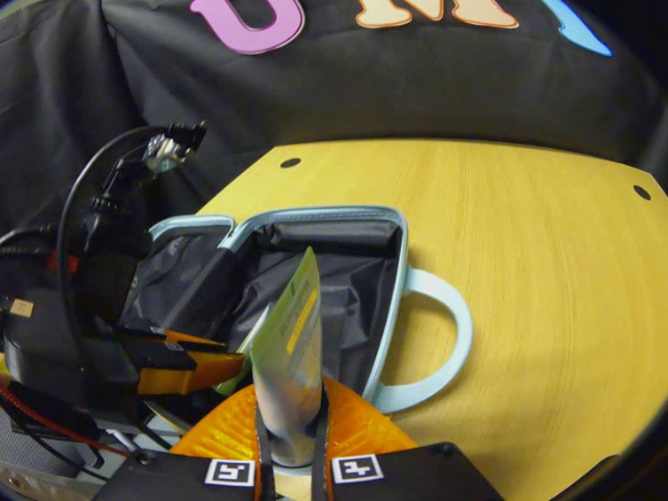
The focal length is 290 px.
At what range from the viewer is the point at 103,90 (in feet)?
1.638

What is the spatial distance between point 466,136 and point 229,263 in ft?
2.073

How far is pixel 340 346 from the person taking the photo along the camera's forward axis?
0.928ft

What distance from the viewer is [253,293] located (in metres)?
0.377

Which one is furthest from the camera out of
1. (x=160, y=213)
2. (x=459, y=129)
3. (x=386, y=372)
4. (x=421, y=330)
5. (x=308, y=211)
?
(x=160, y=213)

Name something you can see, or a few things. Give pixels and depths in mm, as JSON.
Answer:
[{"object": "white-green squeeze tube", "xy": [288, 348], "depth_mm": 88}]

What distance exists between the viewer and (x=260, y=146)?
767 mm

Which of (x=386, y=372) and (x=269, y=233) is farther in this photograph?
(x=269, y=233)

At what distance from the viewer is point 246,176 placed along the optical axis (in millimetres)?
709

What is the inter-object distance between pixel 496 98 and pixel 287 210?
1.869 ft

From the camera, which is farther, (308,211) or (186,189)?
(186,189)

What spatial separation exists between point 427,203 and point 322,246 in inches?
8.14

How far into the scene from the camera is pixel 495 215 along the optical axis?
403 millimetres

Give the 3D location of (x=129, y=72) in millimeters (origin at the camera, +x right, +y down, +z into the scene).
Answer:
(-615, -673, 543)

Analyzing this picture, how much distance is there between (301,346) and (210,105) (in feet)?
2.766

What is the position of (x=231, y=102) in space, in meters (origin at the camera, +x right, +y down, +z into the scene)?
(-0.266, -0.478, 0.654)

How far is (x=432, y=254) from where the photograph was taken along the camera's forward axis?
14.88 inches

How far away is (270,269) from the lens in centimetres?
40.4
